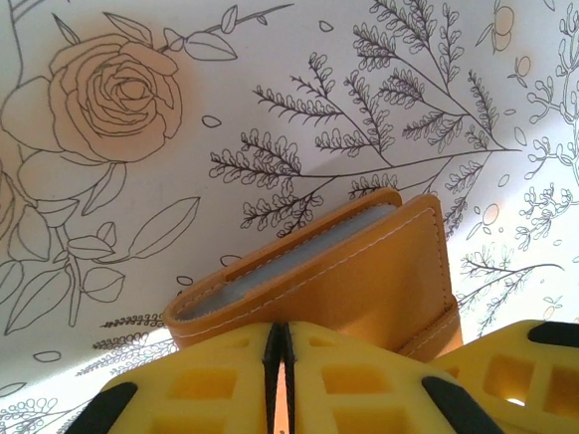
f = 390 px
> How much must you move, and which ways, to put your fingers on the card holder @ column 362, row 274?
The move is 2.1 cm right, 1.2 cm up and 0.9 cm forward.
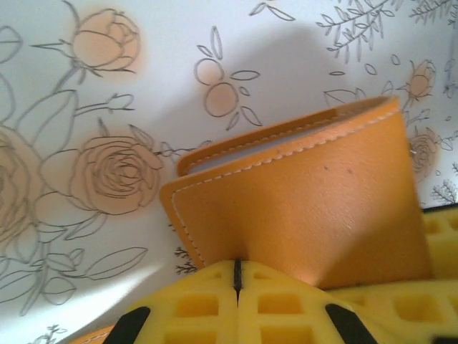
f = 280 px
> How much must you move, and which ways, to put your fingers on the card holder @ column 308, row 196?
The move is 2.1 cm right, 2.9 cm up and 0.2 cm forward.
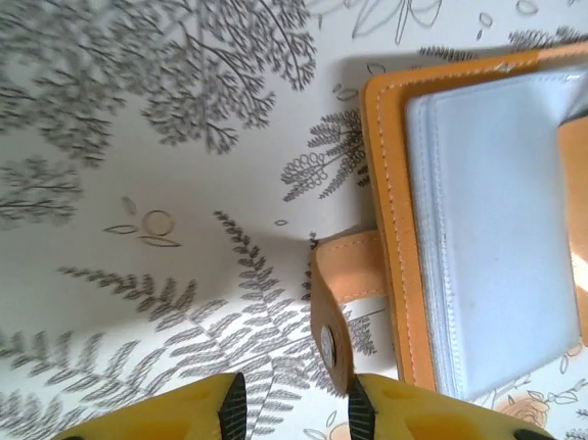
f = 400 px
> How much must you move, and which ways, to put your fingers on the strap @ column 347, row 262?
The move is 1.5 cm right, 1.5 cm up and 3.7 cm forward.
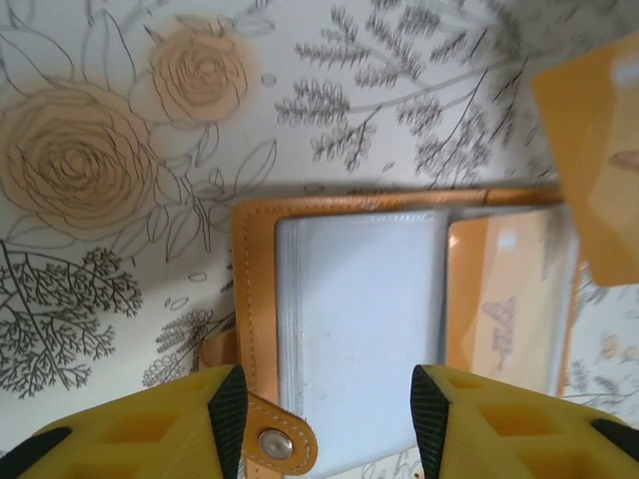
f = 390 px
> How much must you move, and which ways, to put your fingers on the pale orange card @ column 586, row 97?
The move is 8.1 cm right, 5.9 cm up and 6.0 cm forward.
